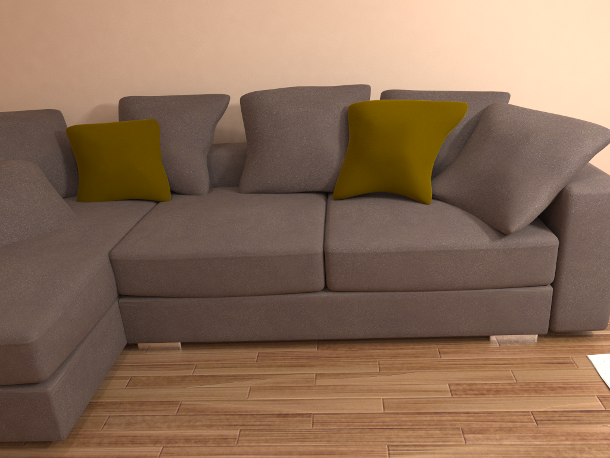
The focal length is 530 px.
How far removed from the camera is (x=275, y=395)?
7.44ft

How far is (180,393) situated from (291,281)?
69 cm

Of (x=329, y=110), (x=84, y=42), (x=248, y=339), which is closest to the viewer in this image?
(x=248, y=339)

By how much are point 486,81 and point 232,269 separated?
214 cm

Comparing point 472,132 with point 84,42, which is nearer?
point 472,132

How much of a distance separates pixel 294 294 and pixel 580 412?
1260 mm

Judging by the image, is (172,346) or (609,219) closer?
(609,219)

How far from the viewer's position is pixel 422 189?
104 inches

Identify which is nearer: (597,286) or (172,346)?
(597,286)

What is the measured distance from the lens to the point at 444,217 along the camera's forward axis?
8.18ft

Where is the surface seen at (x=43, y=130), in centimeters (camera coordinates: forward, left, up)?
(317, 157, 59)

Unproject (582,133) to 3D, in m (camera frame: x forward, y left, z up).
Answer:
(2.26, -1.19, 0.41)

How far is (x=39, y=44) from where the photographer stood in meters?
3.50

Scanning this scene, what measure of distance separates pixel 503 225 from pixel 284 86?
184cm

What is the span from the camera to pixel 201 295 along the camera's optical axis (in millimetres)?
2475

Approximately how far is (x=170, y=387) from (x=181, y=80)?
82.0 inches

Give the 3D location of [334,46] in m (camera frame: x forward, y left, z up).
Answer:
(3.40, -0.19, 1.17)

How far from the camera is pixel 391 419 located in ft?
6.85

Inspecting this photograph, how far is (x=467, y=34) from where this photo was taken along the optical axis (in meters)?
3.32

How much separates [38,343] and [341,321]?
4.18ft

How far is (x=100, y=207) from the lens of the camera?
2946 millimetres

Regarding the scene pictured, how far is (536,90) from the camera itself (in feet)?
11.2

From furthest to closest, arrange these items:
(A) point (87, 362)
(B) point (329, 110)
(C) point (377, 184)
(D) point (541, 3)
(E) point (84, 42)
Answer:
(E) point (84, 42), (D) point (541, 3), (B) point (329, 110), (C) point (377, 184), (A) point (87, 362)
